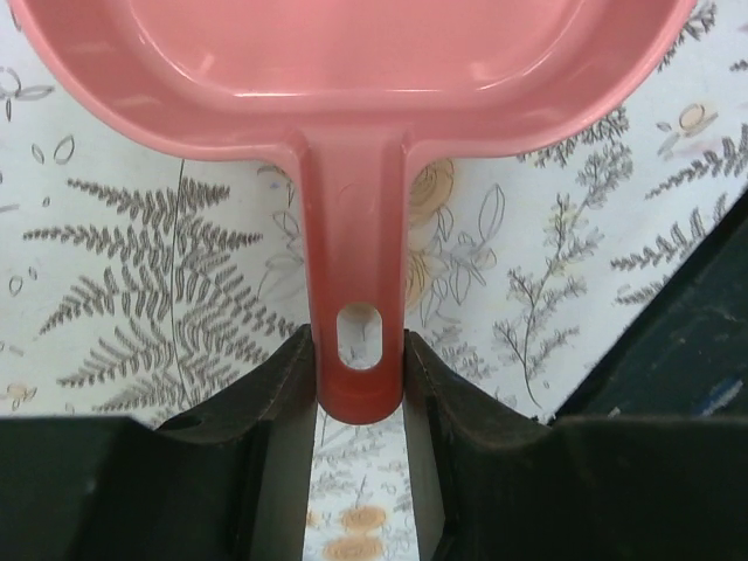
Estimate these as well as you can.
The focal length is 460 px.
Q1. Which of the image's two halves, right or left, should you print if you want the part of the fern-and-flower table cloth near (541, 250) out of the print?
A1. Left.

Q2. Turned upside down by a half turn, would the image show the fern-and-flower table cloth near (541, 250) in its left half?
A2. Yes.

